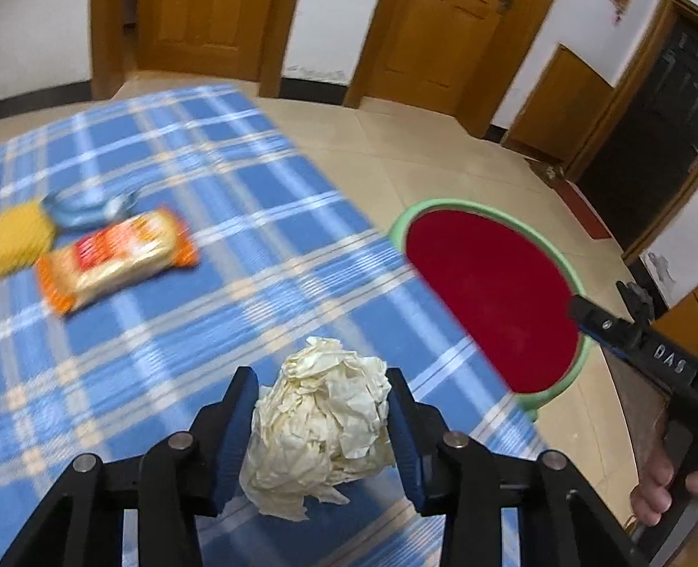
Let me know the depth of the blue wrapper at 90,210. Roughly is fine.
Answer: 18 cm
The orange snack pack at 117,255 is how far from the camera? Roughly is fine.
Answer: 16 cm
So how far away from us is the crumpled cream paper ball at 327,421 in this picture? Roughly is fine.
Answer: 10 cm
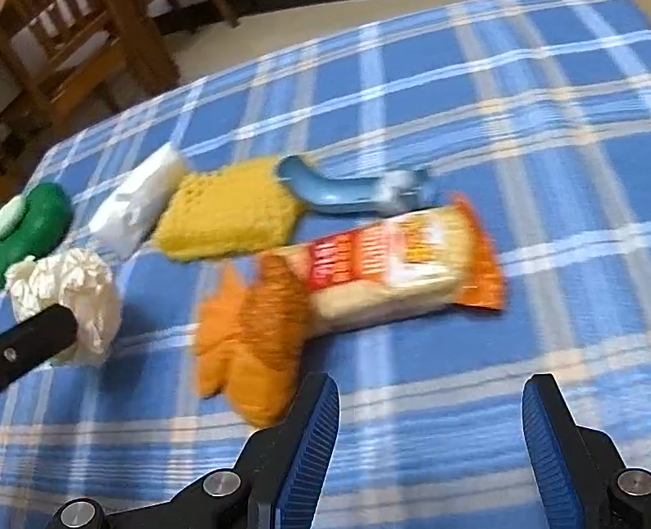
Let me know the depth of the point at 392,483. Roughly is fine.
Answer: 15 cm
The point at 499,168 is how far from the camera? Roughly is fine.
Answer: 22 cm
So how far away from us is the point at 648,149 in this picture? Roughly is fine.
Answer: 19 cm
